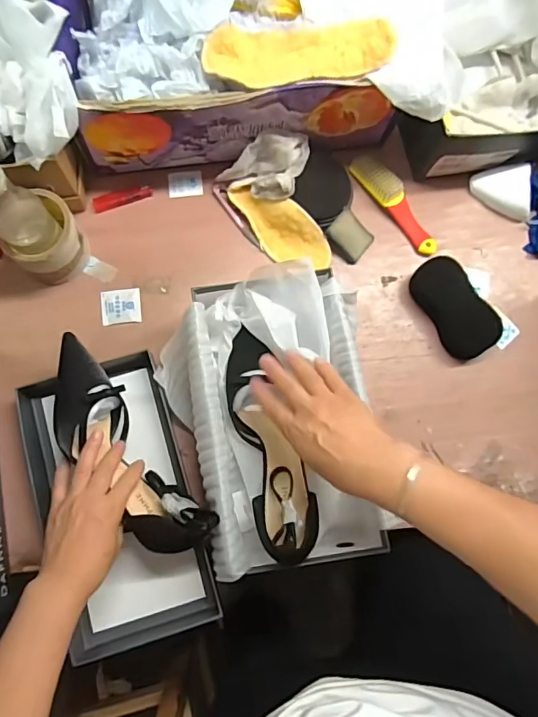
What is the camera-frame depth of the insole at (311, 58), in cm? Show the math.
Opposite edges: (200, 58), (395, 51)
Actual span parallel to the image plane ~ 20.9 cm
Span in pixels = sqrt((395 - 200)**2 + (58 - 51)**2) = 195 px
Focal length ~ 490 px
Distance from the camera = focal length * actual span / span in pixels = 490 * 20.9 / 195 = 52.5 cm
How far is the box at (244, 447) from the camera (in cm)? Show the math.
Opposite edges: (260, 271), (318, 562)
Actual span parallel to the image plane ~ 32.6 cm
Span in pixels = sqrt((318 - 260)**2 + (562 - 271)**2) = 297 px
Distance from the camera = focal length * actual span / span in pixels = 490 * 32.6 / 297 = 53.8 cm
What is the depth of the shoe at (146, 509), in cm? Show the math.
Opposite edges: (61, 338), (206, 538)
Actual span parallel to the image plane ~ 27.1 cm
Span in pixels = sqrt((206 - 61)**2 + (538 - 338)**2) = 247 px
Distance from the camera = focal length * actual span / span in pixels = 490 * 27.1 / 247 = 53.8 cm
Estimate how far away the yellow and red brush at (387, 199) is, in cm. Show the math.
Opposite edges: (357, 156), (437, 249)
Actual span parallel to the image plane ~ 16.0 cm
Span in pixels = sqrt((437 - 357)**2 + (249 - 156)**2) = 123 px
Distance from the camera = focal length * actual span / span in pixels = 490 * 16.0 / 123 = 63.7 cm
